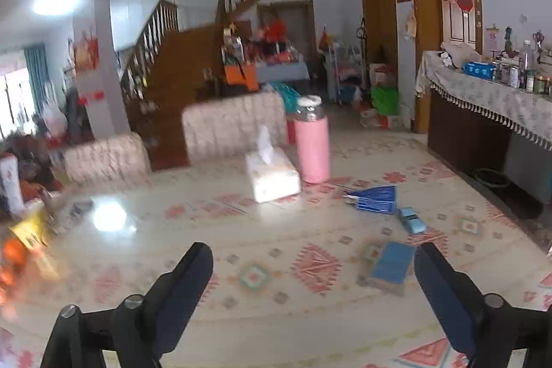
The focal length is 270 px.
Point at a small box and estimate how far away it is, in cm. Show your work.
Position in the image: (274, 180)
Opposite edges: (250, 179), (294, 167)
Size in the image = sqrt((294 - 250)^2 + (179 - 167)^2) = 46 px
Physical size: about 9.3 cm
Distance from the camera = focal length * physical size / size in the image = 270 * 9.3 / 46 = 54.6 cm
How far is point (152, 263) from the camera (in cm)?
38.8
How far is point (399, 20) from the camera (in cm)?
268.2
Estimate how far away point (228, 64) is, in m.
2.60
